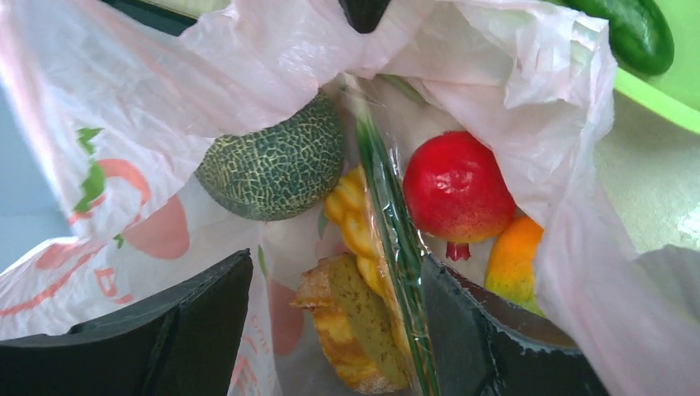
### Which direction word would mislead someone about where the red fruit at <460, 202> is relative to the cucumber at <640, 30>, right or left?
Right.

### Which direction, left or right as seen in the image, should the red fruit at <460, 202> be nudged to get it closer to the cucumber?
Right.

